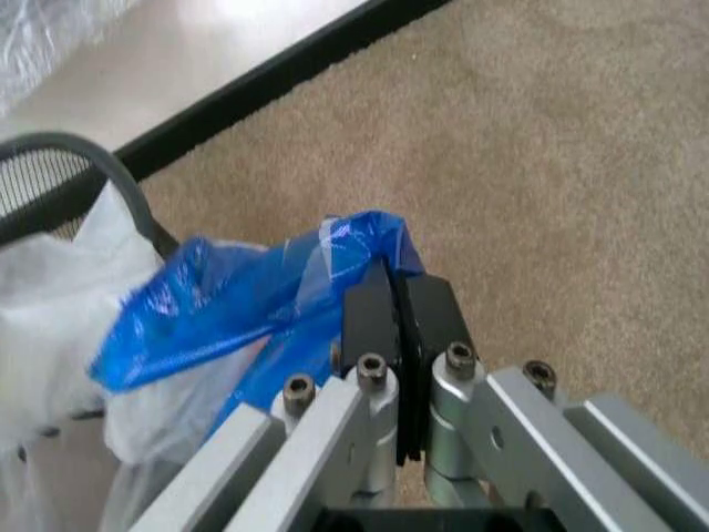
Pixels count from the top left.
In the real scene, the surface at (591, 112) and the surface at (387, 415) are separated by 0.483 metres, point to point.
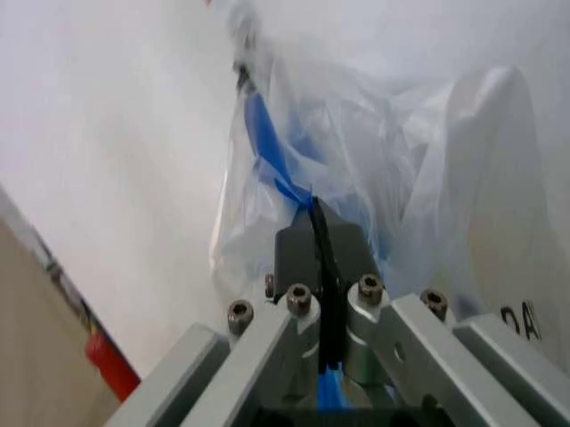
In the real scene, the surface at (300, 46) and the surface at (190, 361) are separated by 0.284 metres, point to point.
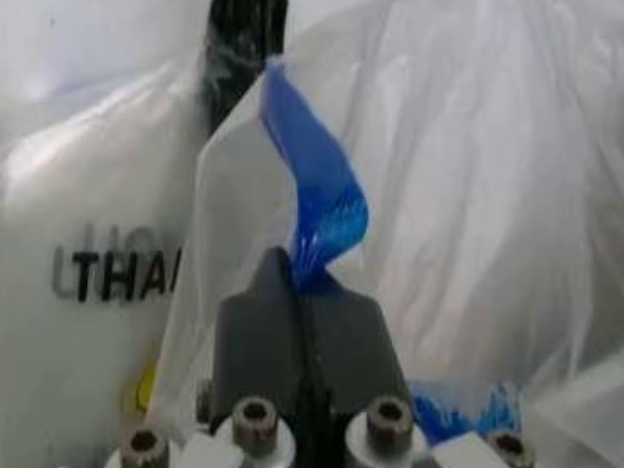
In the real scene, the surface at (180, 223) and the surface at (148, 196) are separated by 0.035 metres, point to point.
